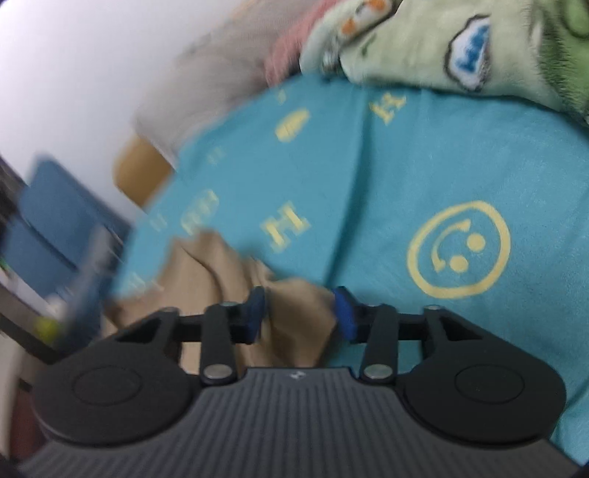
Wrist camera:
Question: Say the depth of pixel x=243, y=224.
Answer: The depth is 35.4 cm.

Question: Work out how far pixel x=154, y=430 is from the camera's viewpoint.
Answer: 3.4 cm.

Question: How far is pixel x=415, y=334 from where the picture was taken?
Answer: Depth: 8.6 cm.

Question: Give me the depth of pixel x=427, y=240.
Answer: 19.2 cm from the camera.

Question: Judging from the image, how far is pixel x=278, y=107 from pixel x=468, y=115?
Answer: 47.9 cm

